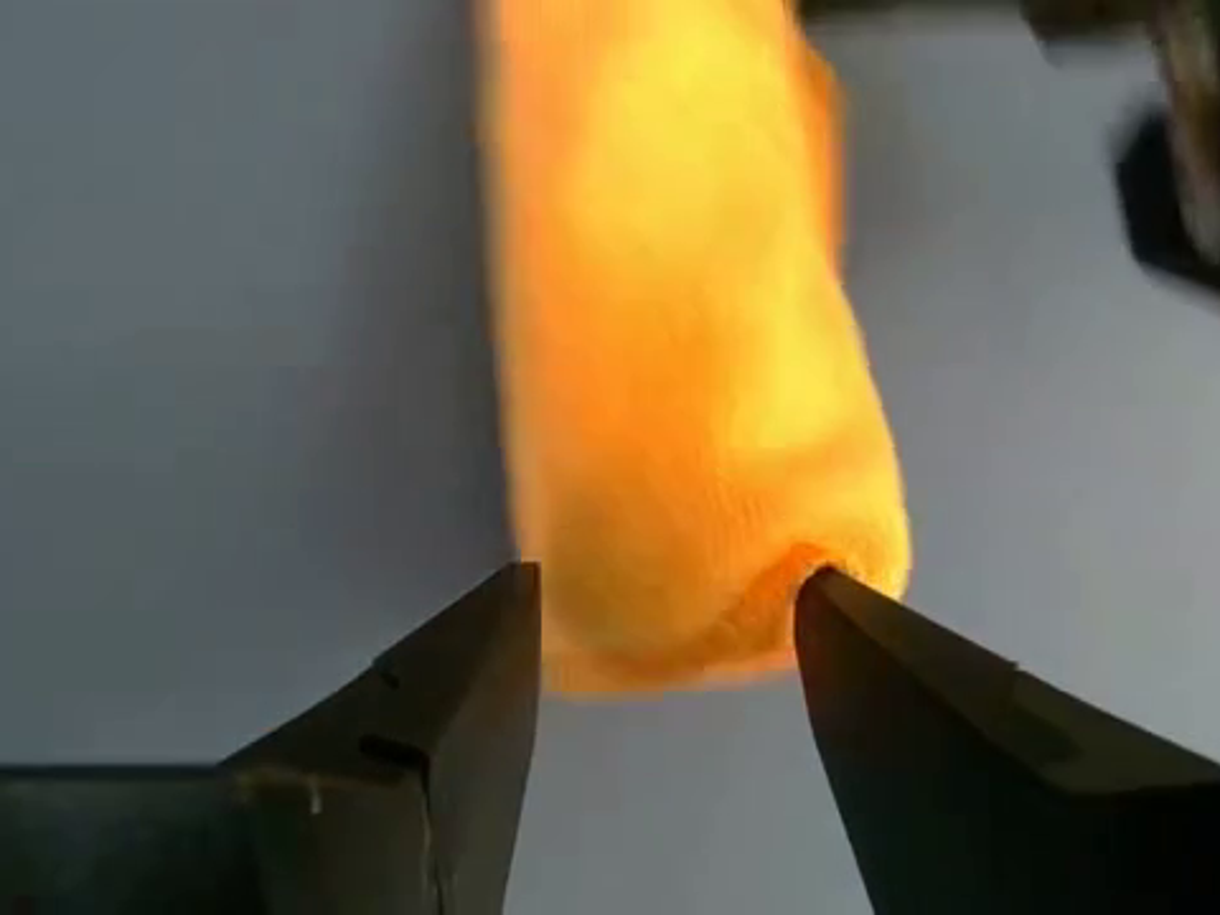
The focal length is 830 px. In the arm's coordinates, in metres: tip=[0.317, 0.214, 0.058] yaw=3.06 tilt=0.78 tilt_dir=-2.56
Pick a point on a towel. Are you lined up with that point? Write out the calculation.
Towel: pixel (702, 461)
Spot straight below the gripper: (602, 596)
Offset right in the image ≈ 0.012 m
Offset up in the image ≈ 0.019 m
Image right, in the arm's axes = (cos(yaw), sin(yaw)) = (cos(3.06), sin(3.06)) = (-0.997, 0.082)
Image up, in the arm's axes = (-sin(yaw), cos(yaw)) = (-0.082, -0.997)
Move = offset right × image right + offset up × image up = 0.012 × (-0.997, 0.082) + 0.019 × (-0.082, -0.997) = (-0.014, -0.018) m
Target = tip + move = (0.317, 0.214) + (-0.014, -0.018) = (0.303, 0.196) m
Length of the move = √((-0.014)² + (-0.018)²) = 0.023 m
Lined up (within 0.02 m)? 0.023 ≥ 0.02, so no
